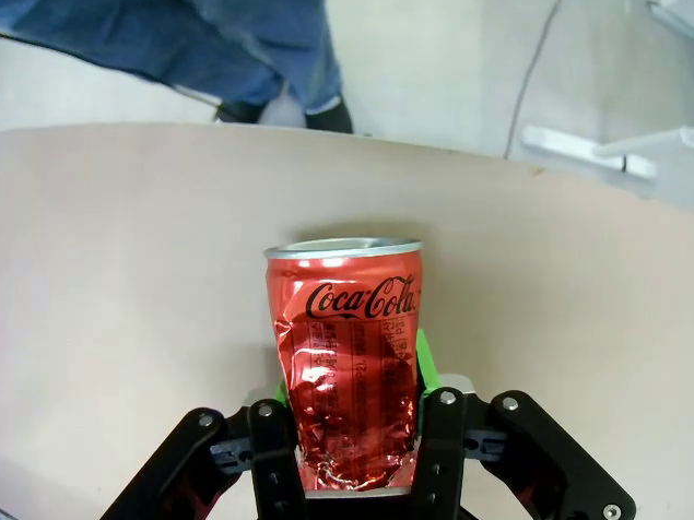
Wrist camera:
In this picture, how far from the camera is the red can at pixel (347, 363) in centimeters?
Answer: 10.6 cm.
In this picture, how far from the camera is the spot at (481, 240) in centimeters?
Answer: 14.7 cm.
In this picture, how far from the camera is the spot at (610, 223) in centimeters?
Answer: 14.4 cm.
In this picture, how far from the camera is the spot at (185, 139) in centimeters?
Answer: 14.7 cm.
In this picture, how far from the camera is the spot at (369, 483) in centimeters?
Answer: 11.5 cm.
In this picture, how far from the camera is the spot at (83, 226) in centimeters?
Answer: 15.4 cm.
